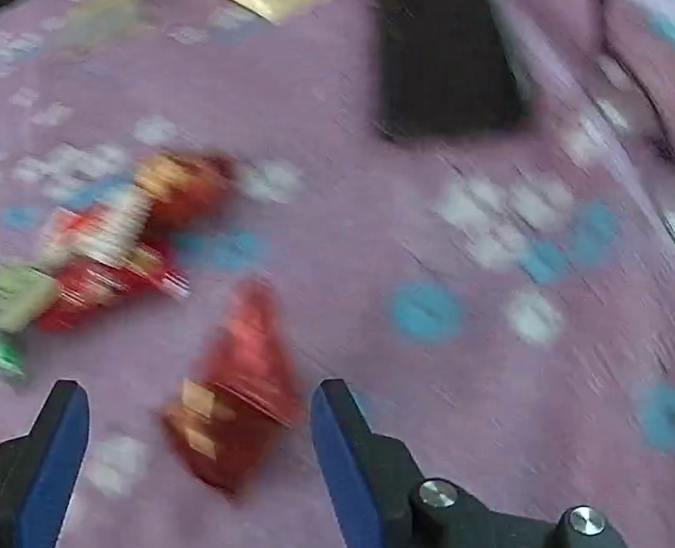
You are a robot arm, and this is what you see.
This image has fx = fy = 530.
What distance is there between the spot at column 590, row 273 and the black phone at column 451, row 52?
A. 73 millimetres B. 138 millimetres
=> B. 138 millimetres
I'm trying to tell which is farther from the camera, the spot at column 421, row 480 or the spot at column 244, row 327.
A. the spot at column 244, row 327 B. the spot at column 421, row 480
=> A. the spot at column 244, row 327
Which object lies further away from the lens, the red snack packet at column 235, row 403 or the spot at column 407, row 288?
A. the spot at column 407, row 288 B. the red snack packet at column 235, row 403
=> A. the spot at column 407, row 288
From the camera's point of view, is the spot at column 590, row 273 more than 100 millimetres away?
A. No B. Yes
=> B. Yes
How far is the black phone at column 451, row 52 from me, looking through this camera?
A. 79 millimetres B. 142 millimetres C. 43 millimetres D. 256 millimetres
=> D. 256 millimetres
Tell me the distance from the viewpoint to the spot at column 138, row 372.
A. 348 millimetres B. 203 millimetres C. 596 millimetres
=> B. 203 millimetres
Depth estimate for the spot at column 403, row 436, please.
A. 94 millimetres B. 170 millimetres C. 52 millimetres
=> B. 170 millimetres
